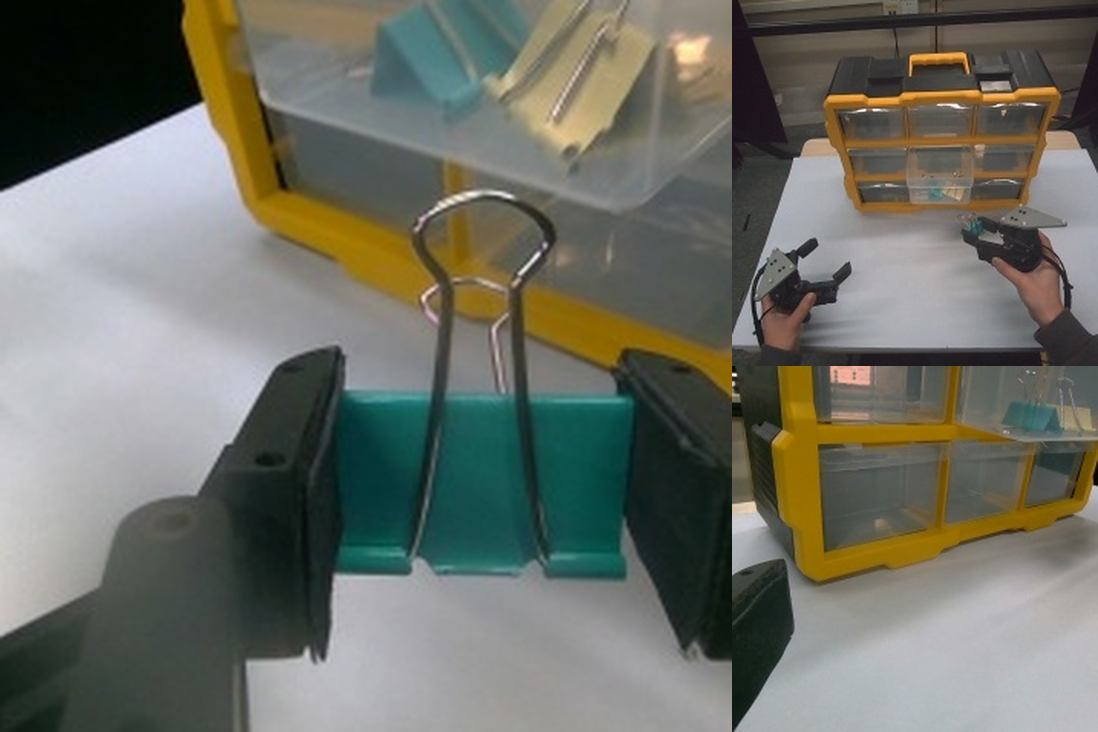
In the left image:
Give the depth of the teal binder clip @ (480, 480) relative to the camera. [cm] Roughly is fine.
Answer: Around 9 cm
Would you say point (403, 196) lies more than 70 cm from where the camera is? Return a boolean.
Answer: False
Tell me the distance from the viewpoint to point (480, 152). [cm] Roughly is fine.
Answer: Around 14 cm
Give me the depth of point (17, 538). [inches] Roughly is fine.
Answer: Around 10 in
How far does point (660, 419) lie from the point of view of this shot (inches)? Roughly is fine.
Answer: Around 3 in
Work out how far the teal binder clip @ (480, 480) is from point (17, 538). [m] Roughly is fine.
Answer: Around 0.21 m
